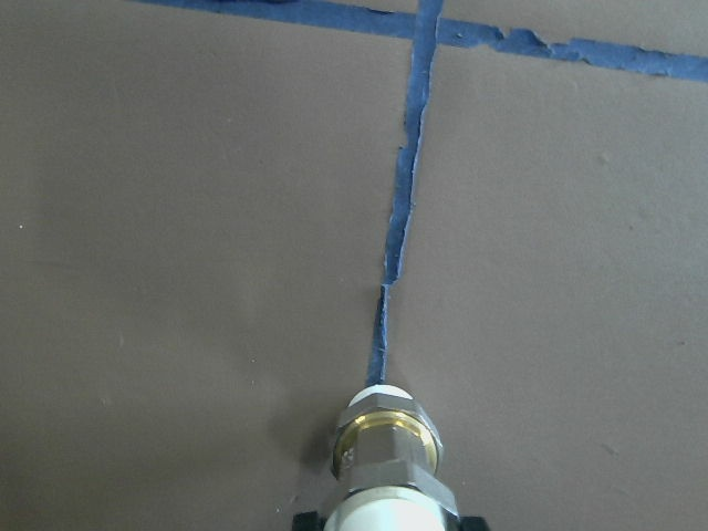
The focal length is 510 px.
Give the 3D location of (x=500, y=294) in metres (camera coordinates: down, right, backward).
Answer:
(0.011, 0.062, -0.219)

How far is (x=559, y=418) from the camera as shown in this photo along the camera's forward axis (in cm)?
22.6

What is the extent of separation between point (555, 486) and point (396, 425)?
9.0cm

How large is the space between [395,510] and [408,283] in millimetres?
99

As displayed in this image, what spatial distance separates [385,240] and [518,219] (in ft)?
0.185

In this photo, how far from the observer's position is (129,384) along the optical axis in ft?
0.723

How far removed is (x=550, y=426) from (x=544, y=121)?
13.1 centimetres

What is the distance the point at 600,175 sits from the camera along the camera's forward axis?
0.703 ft

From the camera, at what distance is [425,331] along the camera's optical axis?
220 mm

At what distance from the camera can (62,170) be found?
0.210 metres

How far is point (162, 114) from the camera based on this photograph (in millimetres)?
208

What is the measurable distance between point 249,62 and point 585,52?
0.136 m

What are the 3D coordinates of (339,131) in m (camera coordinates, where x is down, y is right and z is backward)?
(-0.056, -0.006, -0.210)

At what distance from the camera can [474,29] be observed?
207 millimetres

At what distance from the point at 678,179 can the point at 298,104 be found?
162mm

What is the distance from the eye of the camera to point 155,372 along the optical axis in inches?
8.66

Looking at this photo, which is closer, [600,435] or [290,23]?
[290,23]

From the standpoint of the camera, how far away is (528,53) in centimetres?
20.8

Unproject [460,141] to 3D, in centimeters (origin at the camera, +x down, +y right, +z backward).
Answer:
(-5.2, 4.4, -21.2)
